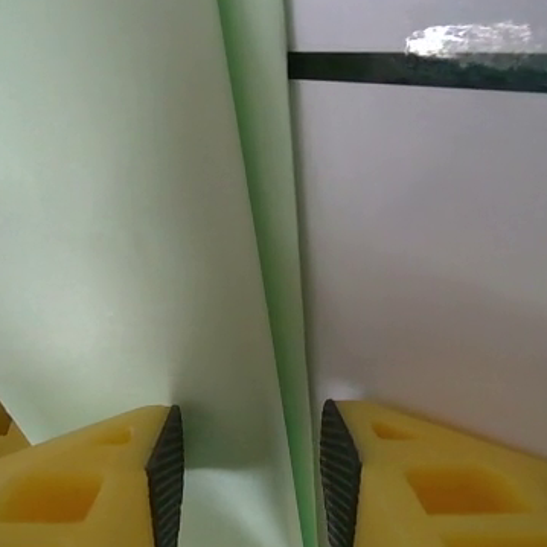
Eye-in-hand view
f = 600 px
My fingers need to get to the pale green paper near (130,290). Left or right, up or down, forward or back, by how much each?
=> left by 0.8 inches, up by 0.5 inches and forward by 0.8 inches
